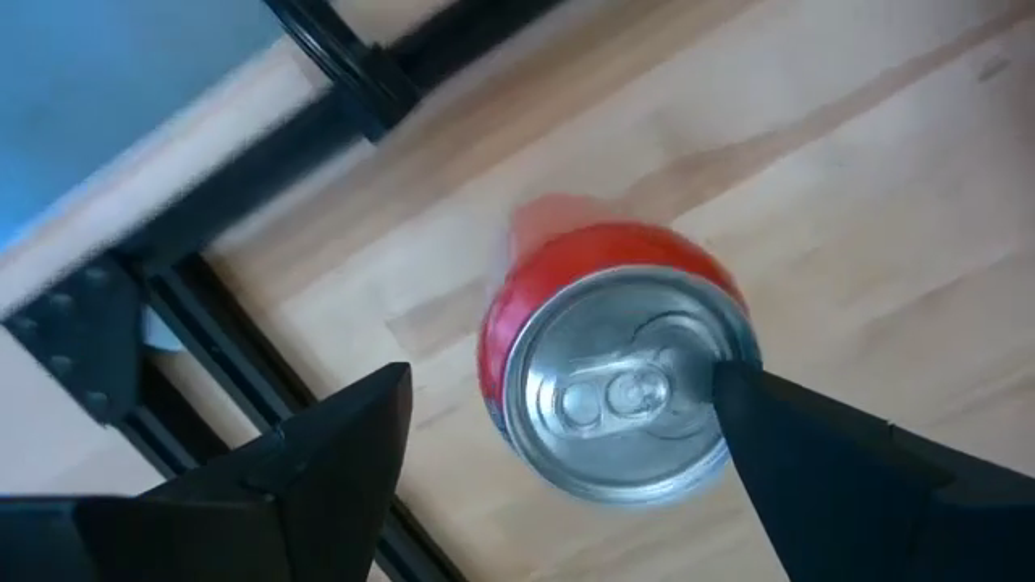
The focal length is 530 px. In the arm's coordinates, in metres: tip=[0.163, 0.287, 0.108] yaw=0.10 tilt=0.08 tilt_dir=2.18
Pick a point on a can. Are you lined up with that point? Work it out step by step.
Can: pixel (616, 320)
Going straight down, the gripper lands at: (569, 386)
Gap right in the image ≈ 0.009 m
Gap up in the image ≈ 0.016 m
Image right, in the arm's axes = (cos(yaw), sin(yaw)) = (cos(0.10), sin(0.10)) = (0.995, 0.100)
Image up, in the arm's axes = (-sin(yaw), cos(yaw)) = (-0.100, 0.995)
Move = gap right × image right + gap up × image up = 0.009 × (0.995, 0.100) + 0.016 × (-0.100, 0.995) = (0.007, 0.017) m
Goal = tip + move = (0.163, 0.287) + (0.007, 0.017) = (0.170, 0.304) m
Distance to move = √(0.007² + 0.017²) = 0.018 m
Lined up (within 0.02 m)? 0.018 < 0.02, so yes
